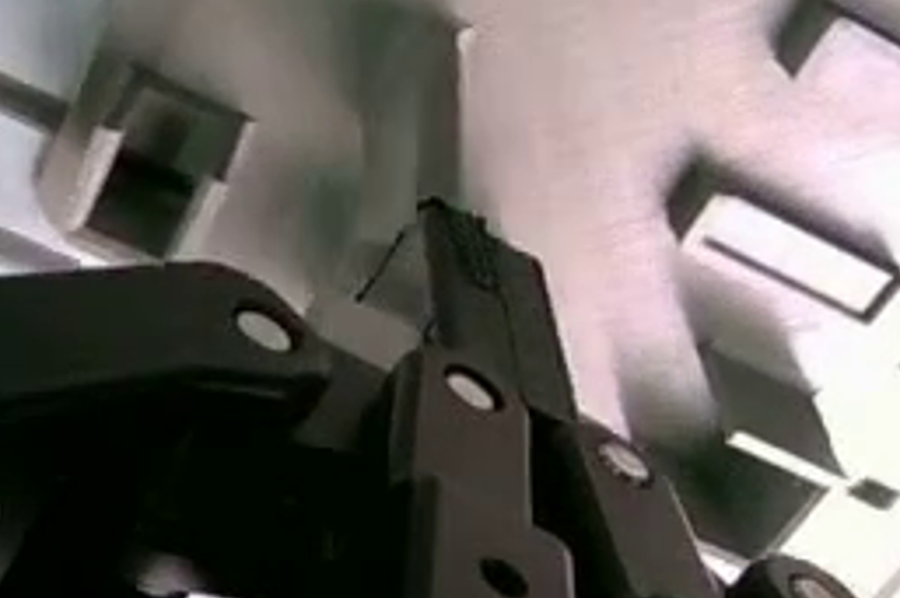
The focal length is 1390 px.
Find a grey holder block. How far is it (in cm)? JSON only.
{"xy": [145, 148], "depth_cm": 32.6}
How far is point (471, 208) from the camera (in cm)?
34.1
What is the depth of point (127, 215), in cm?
31.6
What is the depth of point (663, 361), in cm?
36.2
